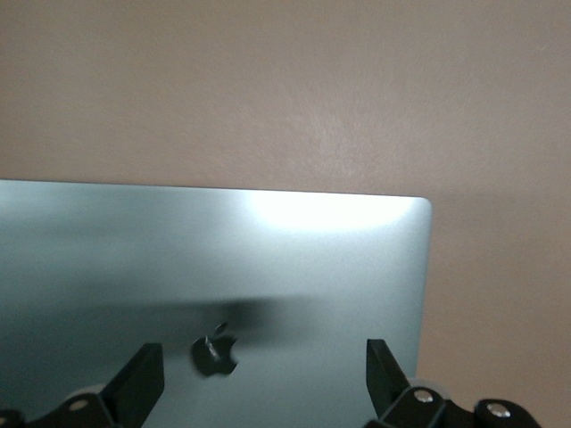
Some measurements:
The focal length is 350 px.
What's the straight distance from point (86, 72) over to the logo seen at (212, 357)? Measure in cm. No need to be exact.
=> 19cm
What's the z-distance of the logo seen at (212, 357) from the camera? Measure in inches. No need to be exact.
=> 9in
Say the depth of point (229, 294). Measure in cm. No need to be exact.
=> 23cm
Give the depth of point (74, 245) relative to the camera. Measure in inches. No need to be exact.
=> 8in
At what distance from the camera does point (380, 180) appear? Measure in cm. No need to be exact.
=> 25cm
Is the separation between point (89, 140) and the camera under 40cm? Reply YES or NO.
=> YES
